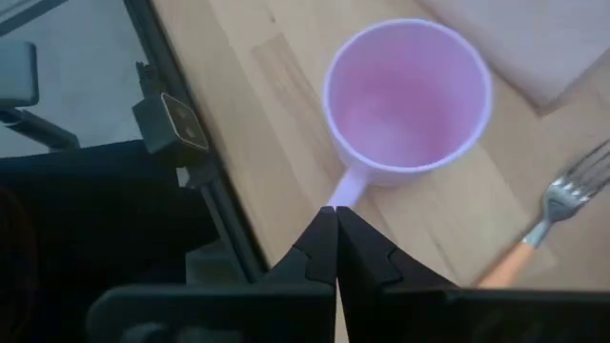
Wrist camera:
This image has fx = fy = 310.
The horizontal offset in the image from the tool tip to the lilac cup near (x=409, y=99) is 67 mm to the right.
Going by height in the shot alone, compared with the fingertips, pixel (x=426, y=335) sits lower.
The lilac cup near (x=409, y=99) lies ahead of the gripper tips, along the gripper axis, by 135 mm.
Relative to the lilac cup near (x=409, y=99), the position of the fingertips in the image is lower.
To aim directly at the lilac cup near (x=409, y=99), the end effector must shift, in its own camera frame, up.
